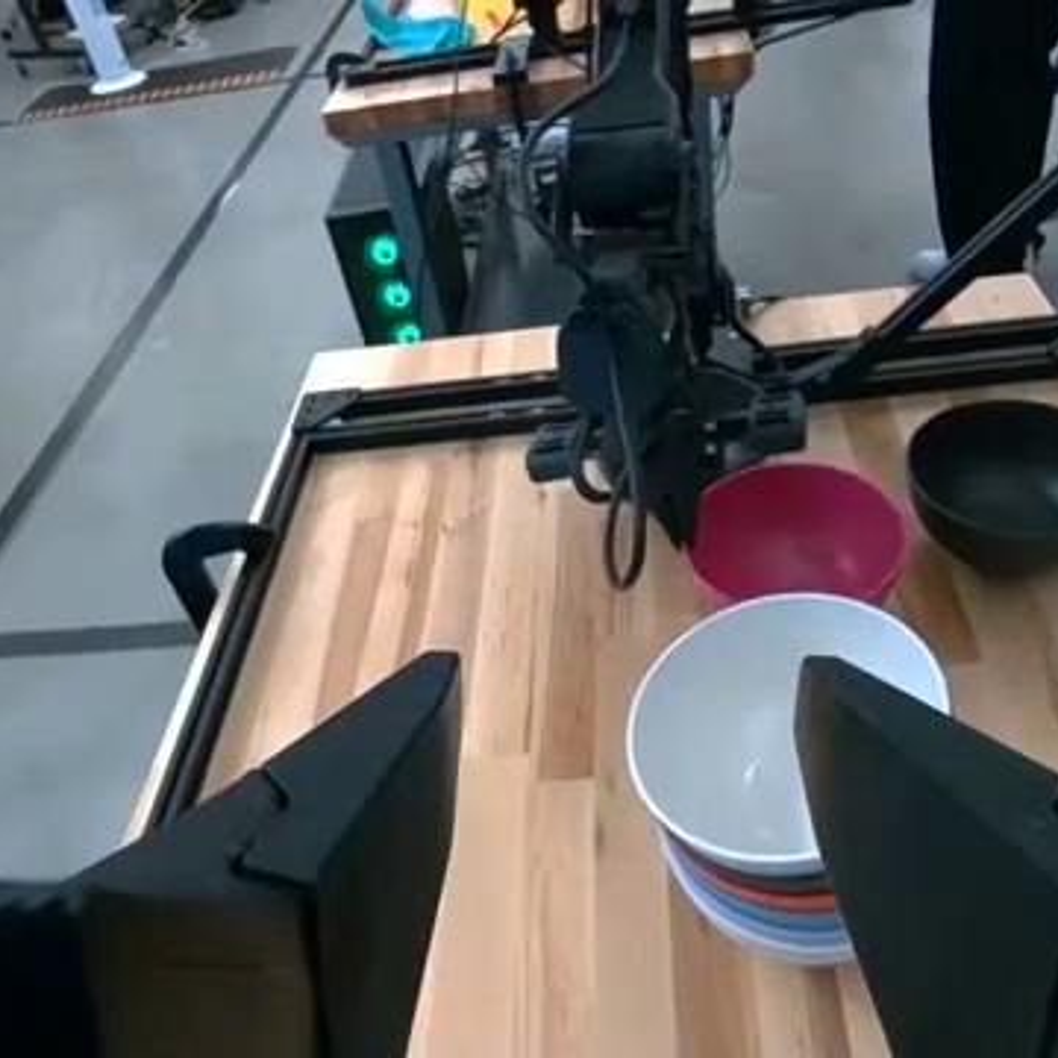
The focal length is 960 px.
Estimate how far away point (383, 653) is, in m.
0.730
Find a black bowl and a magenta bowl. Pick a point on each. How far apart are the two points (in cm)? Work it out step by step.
Black bowl: pixel (1024, 483), depth ≈ 71.2 cm
Magenta bowl: pixel (794, 536), depth ≈ 70.5 cm
Difference across the image ≈ 17.9 cm
Depth difference = 71.2 − 70.5 = 0.7 cm
Straight-line distance = √(difference across the image² + depth difference²) = √(17.9² + 0.7²) = 17.9 cm
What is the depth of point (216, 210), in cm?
381.8
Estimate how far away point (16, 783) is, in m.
1.814
